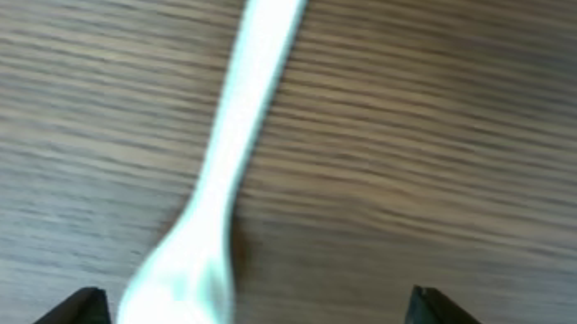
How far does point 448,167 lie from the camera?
13.9 centimetres

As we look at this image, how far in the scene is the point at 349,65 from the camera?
0.13 meters

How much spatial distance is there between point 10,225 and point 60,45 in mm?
53

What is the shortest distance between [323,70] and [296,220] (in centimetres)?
4.1

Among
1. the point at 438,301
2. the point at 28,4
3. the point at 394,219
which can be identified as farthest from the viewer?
the point at 394,219

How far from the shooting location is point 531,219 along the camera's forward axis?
145 millimetres

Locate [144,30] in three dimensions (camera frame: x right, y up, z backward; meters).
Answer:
(-0.034, 0.031, -0.125)

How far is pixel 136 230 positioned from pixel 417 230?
2.97 inches

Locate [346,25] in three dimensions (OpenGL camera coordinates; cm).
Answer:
(1.3, 3.2, -12.5)

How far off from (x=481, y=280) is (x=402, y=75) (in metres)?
0.06

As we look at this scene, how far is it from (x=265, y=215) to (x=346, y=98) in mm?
38

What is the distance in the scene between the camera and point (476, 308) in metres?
0.15

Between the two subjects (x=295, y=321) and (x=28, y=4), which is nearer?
(x=28, y=4)

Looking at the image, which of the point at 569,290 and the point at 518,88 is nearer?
the point at 518,88

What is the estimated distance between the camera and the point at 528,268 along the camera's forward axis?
151 mm

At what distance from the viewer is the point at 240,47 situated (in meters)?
0.12

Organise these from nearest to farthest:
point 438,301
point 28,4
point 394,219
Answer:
point 438,301 < point 28,4 < point 394,219

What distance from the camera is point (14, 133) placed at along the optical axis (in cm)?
13.4

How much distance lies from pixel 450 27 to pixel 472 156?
0.03 meters

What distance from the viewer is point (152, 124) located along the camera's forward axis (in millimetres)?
134

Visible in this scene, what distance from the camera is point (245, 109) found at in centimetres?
13.1

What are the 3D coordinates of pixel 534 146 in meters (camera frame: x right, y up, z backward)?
(0.061, 0.004, -0.137)

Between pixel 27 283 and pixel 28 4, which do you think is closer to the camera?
pixel 28 4
